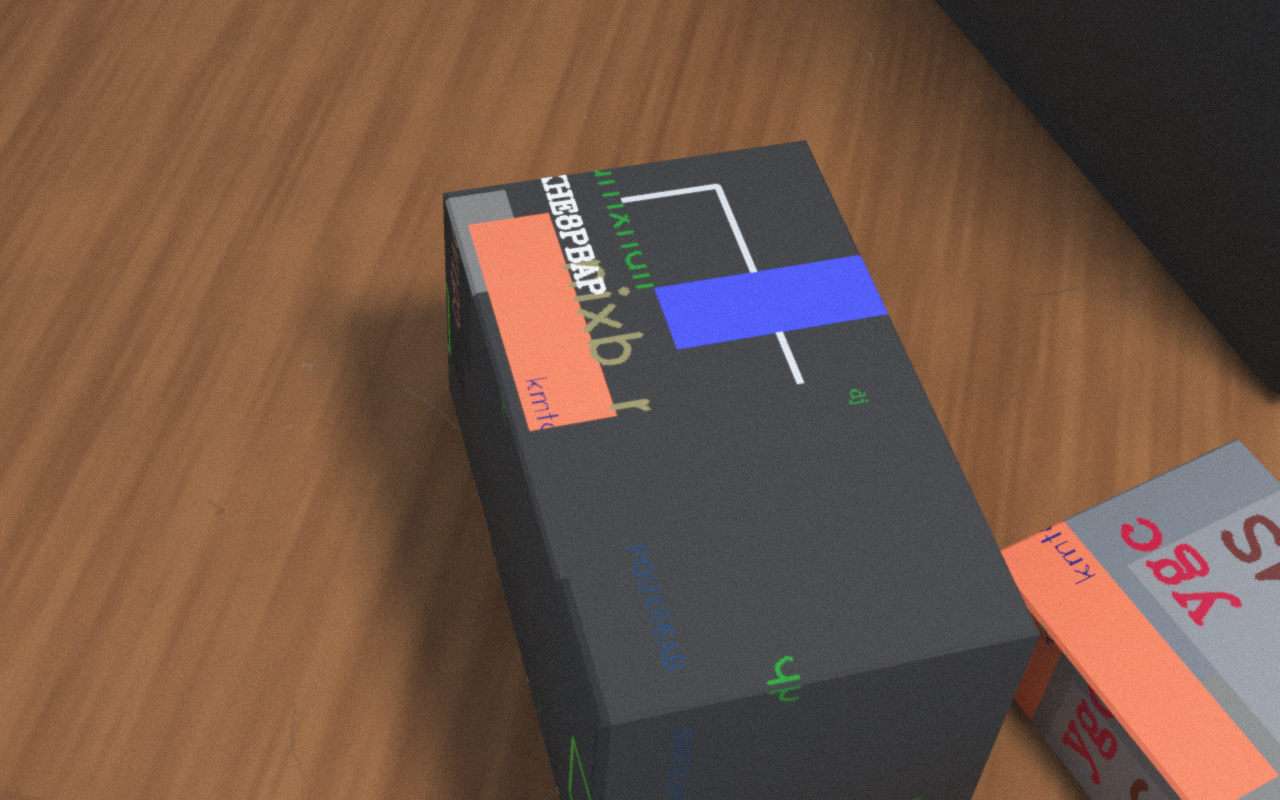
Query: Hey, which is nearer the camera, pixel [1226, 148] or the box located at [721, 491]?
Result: the box located at [721, 491]
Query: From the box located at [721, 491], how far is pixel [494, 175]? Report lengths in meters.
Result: 0.167 m
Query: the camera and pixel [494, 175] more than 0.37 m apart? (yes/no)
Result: yes
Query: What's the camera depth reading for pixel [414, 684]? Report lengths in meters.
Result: 0.380 m
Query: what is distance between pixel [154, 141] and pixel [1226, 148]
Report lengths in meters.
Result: 0.264 m
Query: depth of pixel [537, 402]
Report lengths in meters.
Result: 0.346 m
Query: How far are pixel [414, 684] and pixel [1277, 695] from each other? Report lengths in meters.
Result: 0.170 m
